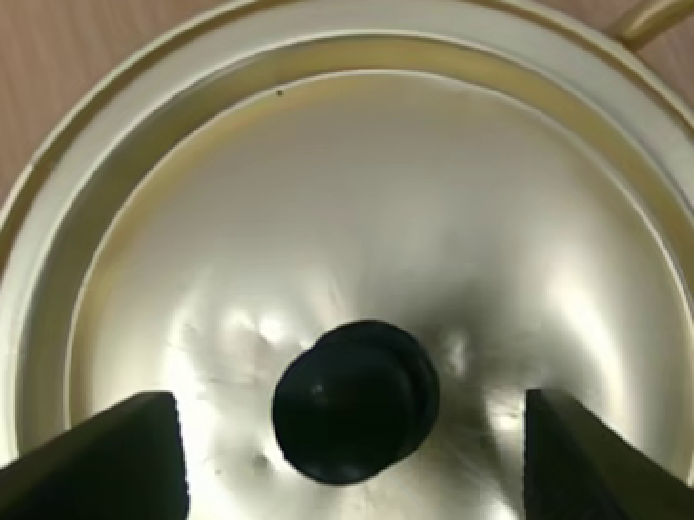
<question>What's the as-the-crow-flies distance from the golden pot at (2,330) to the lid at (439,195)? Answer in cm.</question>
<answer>9.8 centimeters or so.</answer>
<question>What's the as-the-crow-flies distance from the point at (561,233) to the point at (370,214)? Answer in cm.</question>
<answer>3.9 centimeters or so.</answer>
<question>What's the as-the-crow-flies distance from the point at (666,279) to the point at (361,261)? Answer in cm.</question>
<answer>6.1 centimeters or so.</answer>
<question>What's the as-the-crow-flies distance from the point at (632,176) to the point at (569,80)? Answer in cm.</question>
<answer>2.3 centimeters or so.</answer>
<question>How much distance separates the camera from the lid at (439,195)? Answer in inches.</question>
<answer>Close to 5.9 inches.</answer>
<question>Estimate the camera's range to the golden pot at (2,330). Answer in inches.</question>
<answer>It's about 6.6 inches away.</answer>
